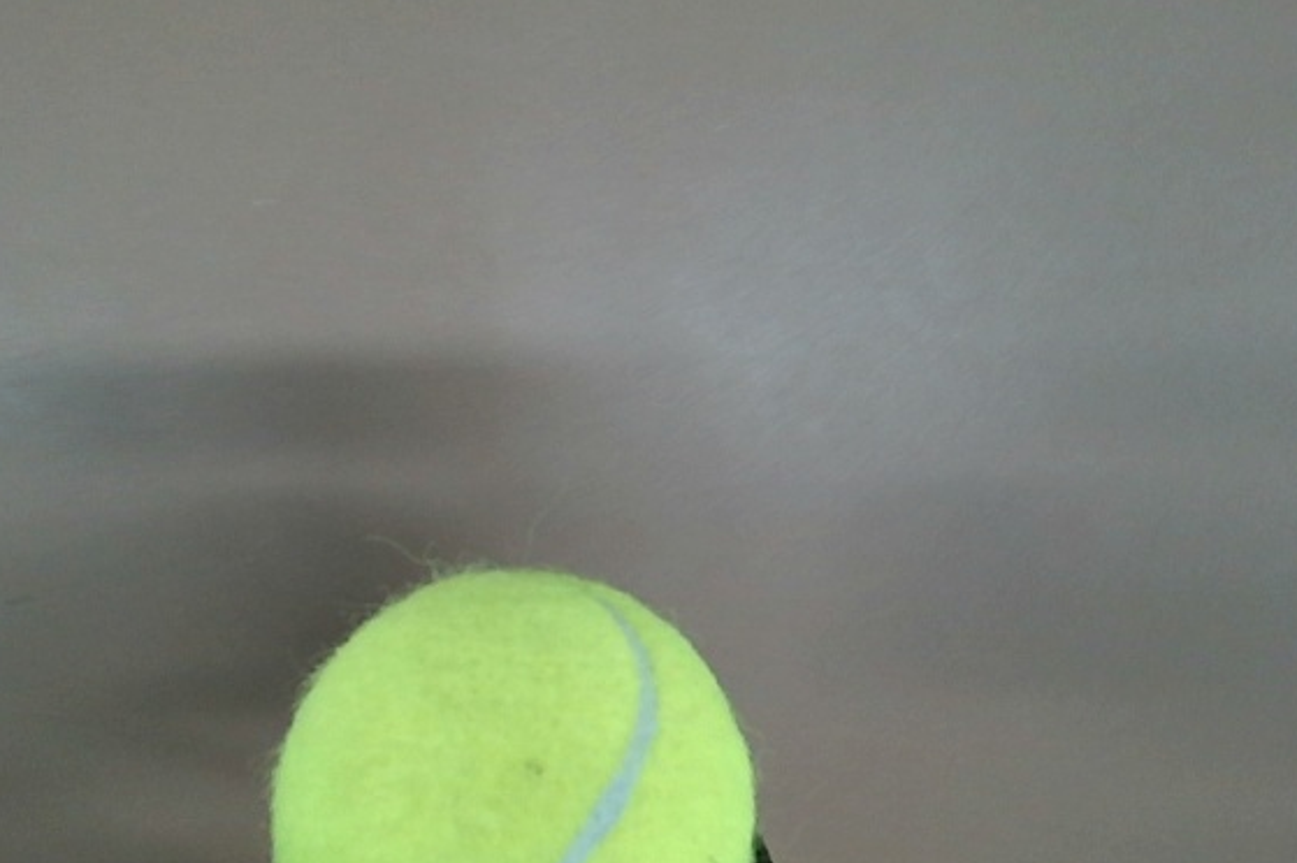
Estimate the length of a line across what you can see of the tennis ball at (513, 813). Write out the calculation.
Real size ~ 6.1 cm
Edge pixels: (272, 813), (752, 813)
Apparent size = 752 - 272 = 480 px
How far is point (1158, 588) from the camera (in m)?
0.304
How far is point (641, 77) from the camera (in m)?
0.276
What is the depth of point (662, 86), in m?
0.277
